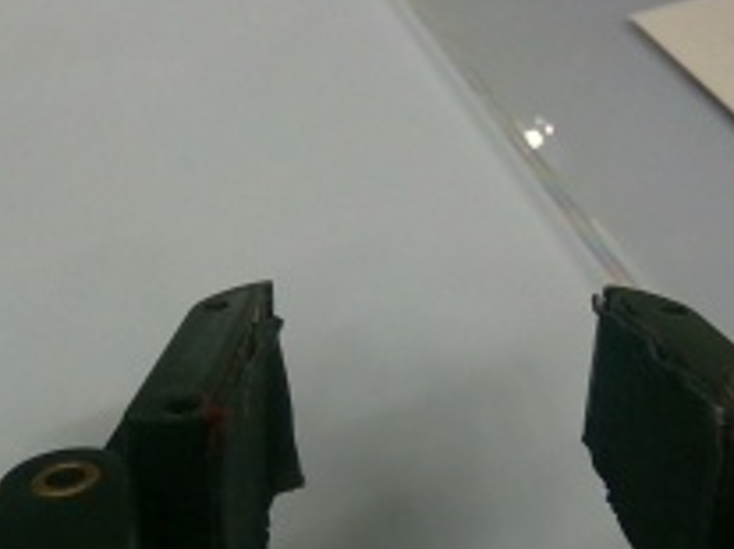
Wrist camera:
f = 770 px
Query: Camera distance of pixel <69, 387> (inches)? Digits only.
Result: 5.5
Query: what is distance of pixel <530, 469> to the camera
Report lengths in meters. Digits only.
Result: 0.135
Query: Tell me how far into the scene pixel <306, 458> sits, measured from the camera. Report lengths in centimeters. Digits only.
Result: 13.4
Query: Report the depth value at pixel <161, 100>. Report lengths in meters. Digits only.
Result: 0.190
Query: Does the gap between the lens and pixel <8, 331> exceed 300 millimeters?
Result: no
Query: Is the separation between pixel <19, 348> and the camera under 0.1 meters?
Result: no
